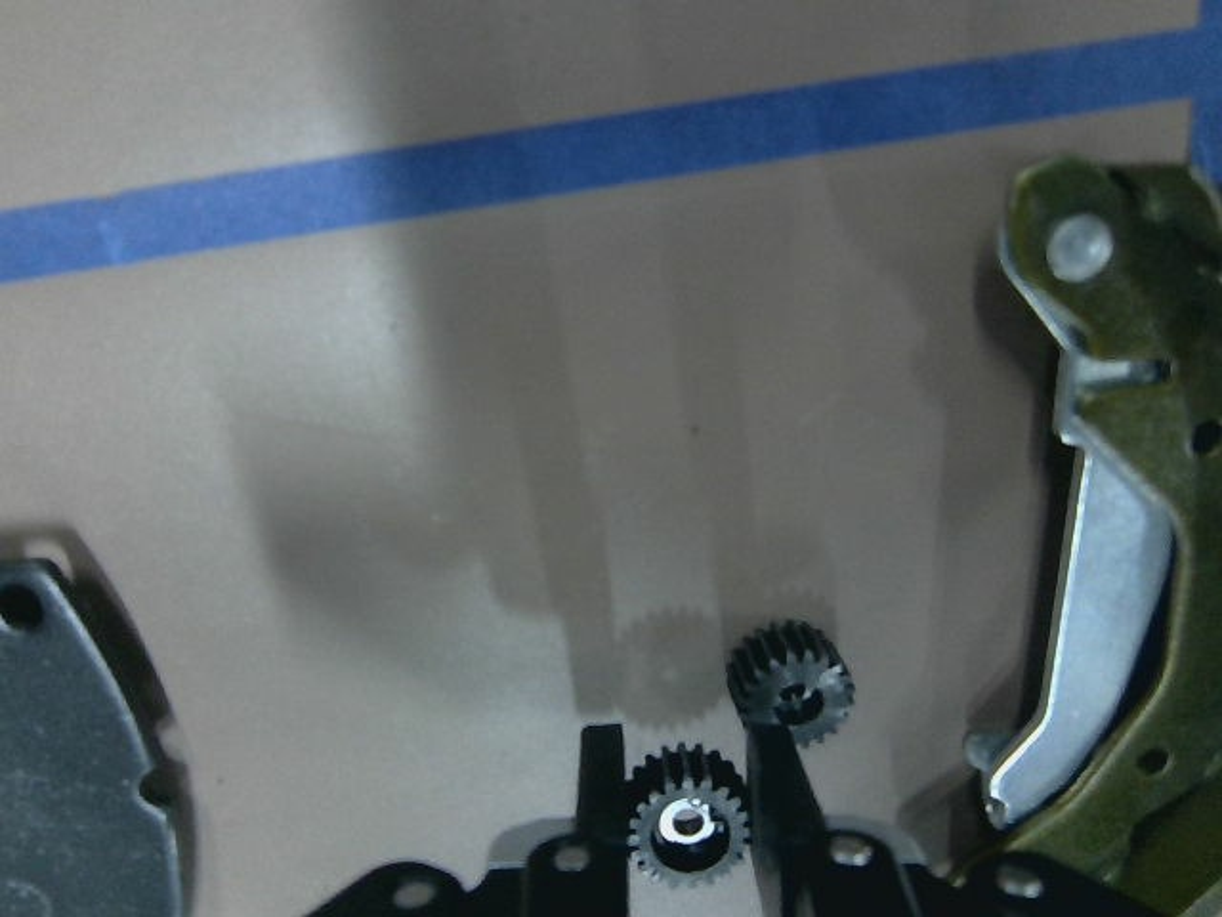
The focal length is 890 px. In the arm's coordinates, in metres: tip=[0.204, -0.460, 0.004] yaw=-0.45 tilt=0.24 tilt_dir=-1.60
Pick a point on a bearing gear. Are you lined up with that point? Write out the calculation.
Bearing gear: pixel (688, 833)
Where the gripper would land: (684, 779)
Offset right in the picture ≈ -0.002 m
Offset up in the picture ≈ -0.002 m
Picture right, in the arm's axes = (cos(yaw), sin(yaw)) = (cos(-0.45), sin(-0.45)) = (0.900, -0.435)
Picture up, in the arm's axes = (-sin(yaw), cos(yaw)) = (0.435, 0.900)
Move = offset right × picture right + offset up × picture up = -0.002 × (0.900, -0.435) + (-0.002) × (0.435, 0.900) = (-0.003, -0.001) m
Goal = tip + move = (0.204, -0.460) + (-0.003, -0.001) = (0.201, -0.461) m
Length of the move = √((-0.003)² + (-0.001)²) = 0.003 m
Lined up (within 0.02 m)? 0.003 < 0.02, so yes
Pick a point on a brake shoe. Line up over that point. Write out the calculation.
Brake shoe: pixel (1125, 575)
Where the gripper would land: (684, 779)
Offset right in the picture ≈ 0.077 m
Offset up in the picture ≈ 0.036 m
Picture right, in the arm's axes = (cos(yaw), sin(yaw)) = (cos(-0.45), sin(-0.45)) = (0.900, -0.435)
Picture up, in the arm's axes = (-sin(yaw), cos(yaw)) = (0.435, 0.900)
Move = offset right × picture right + offset up × picture up = 0.077 × (0.900, -0.435) + 0.036 × (0.435, 0.900) = (0.085, -0.001) m
Goal = tip + move = (0.204, -0.460) + (0.085, -0.001) = (0.289, -0.461) m
Length of the move = √(0.085² + (-0.001)²) = 0.085 m
Lined up before moving (within 0.02 m)? 0.085 ≥ 0.02, so no
